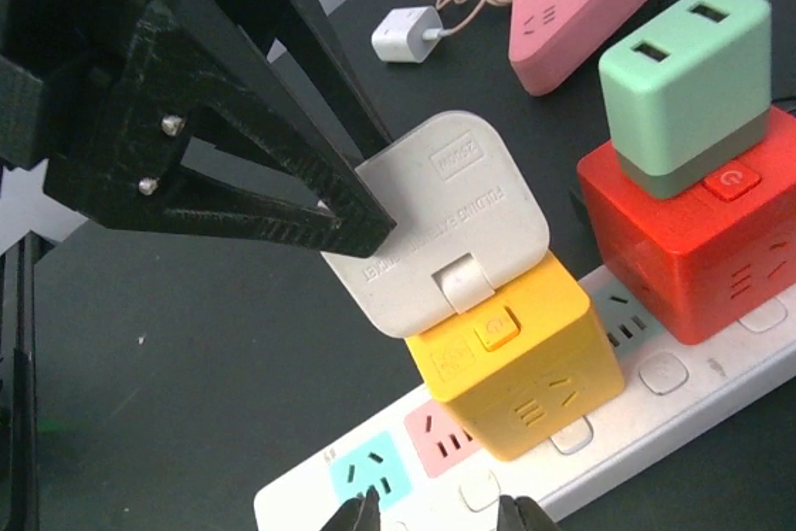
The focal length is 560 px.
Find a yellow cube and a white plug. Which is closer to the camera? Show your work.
Yellow cube: pixel (521, 365), depth ≈ 17.5 cm
White plug: pixel (405, 39), depth ≈ 43.7 cm
Depths: 17.5 < 43.7
Answer: yellow cube
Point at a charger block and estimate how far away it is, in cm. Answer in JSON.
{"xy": [707, 253], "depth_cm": 16.8}
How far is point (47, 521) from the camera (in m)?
0.37
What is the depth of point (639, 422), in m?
0.20
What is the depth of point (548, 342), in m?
0.17
